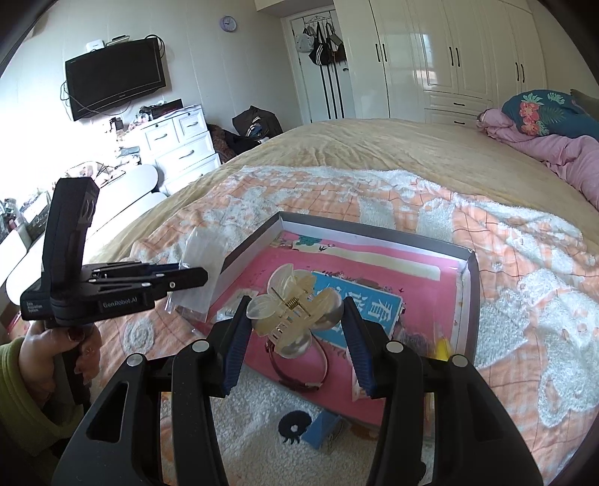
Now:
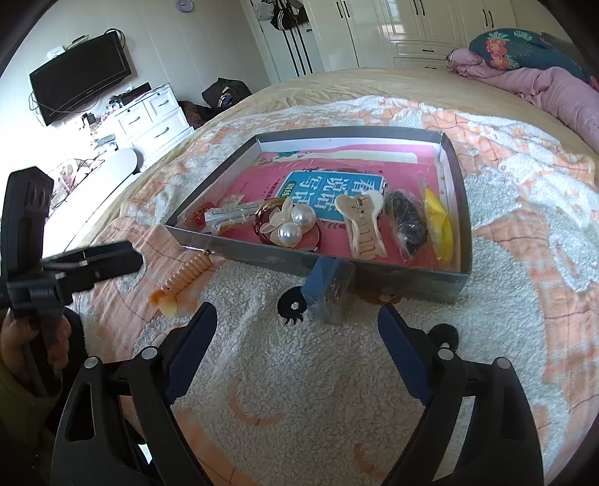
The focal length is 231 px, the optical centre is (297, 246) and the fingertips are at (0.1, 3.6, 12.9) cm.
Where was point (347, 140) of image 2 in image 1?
[374, 240]
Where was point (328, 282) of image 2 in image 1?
[325, 434]
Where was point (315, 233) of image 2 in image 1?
[323, 363]
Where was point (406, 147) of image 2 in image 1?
[431, 260]
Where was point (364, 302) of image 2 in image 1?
[354, 435]
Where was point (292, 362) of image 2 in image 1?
[285, 474]
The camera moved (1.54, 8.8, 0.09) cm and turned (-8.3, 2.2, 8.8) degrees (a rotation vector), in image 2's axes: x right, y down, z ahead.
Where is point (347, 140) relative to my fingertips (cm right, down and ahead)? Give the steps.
Same point in image 1: (374, 240)
Lens distortion: too large to triangulate
Estimated depth ≈ 30.5 cm
Right of the camera ≈ 7.3 cm
Down from the camera ≈ -15.5 cm
From the fingertips = (right, down, depth) - fingertips = (7.3, -15.5, 30.5) - (0.1, 3.6, 12.9) = (7.2, -19.1, 17.6) cm
Between the fingers? no
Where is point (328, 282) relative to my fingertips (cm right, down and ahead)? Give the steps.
Same point in image 1: (325, 434)
Lens distortion: too large to triangulate
Estimated depth ≈ 13.6 cm
Right of the camera = (x - centre x) × depth / focal length = (328 - 297) × 13.6 / 231 = 1.8 cm
Down from the camera = (y - centre y) × depth / focal length = (282 - 246) × 13.6 / 231 = 2.1 cm
From the fingertips = (right, down, depth) - fingertips = (1.8, 2.1, 13.6) - (0.1, 3.6, 12.9) = (1.7, -1.5, 0.7) cm
Between the fingers? maybe
